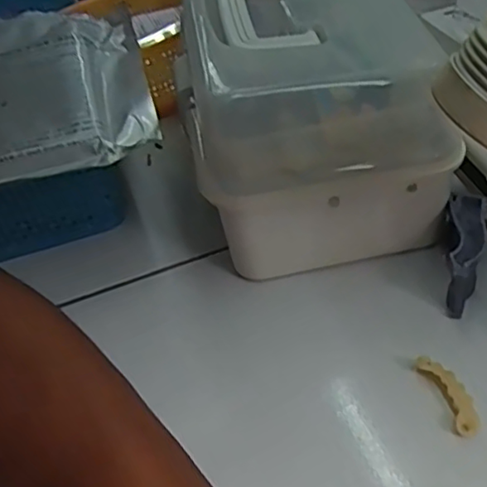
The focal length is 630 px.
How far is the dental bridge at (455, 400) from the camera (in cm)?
32.5
